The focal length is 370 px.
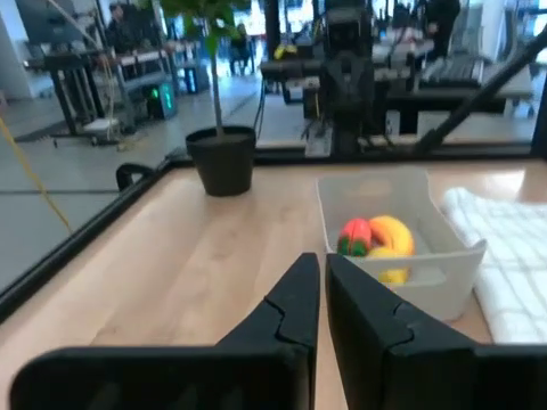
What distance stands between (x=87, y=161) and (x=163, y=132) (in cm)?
87.4

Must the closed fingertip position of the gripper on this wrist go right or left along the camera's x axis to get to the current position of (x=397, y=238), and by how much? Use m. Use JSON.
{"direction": "right", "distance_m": 0.121}

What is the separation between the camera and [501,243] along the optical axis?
404mm

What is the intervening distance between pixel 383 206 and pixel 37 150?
169.65 inches

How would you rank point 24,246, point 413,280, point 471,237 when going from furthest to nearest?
point 24,246
point 471,237
point 413,280

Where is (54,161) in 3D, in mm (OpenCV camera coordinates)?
(-2081, -416, 3582)

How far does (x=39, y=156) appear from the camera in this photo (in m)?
3.72

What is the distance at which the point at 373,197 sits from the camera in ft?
1.52

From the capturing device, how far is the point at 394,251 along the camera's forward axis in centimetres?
36.8

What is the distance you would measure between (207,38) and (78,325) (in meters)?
0.41

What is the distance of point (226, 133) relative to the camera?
2.142ft

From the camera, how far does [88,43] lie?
385.7 cm

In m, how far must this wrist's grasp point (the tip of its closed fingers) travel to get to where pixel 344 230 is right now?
0.33

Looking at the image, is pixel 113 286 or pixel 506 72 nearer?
pixel 113 286

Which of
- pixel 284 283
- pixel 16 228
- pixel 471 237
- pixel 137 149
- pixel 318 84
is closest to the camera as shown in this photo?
pixel 284 283

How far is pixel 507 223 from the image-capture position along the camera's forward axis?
1.486 ft

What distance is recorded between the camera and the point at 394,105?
3.335 feet

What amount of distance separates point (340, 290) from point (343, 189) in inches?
15.13

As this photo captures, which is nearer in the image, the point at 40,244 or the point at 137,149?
the point at 40,244

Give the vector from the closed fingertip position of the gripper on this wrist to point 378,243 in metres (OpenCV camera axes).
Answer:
(0.109, 0.025, 0.319)

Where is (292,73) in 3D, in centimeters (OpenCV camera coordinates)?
(2.7, -18.3, 51.3)

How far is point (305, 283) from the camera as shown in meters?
0.08

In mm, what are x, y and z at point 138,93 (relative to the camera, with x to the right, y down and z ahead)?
(-1637, -1350, 4560)

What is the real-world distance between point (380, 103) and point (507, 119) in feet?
1.06

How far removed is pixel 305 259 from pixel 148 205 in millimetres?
568

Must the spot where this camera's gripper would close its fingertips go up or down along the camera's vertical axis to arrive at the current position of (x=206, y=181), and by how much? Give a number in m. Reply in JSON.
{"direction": "up", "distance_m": 0.059}

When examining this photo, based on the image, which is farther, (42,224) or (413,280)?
(42,224)
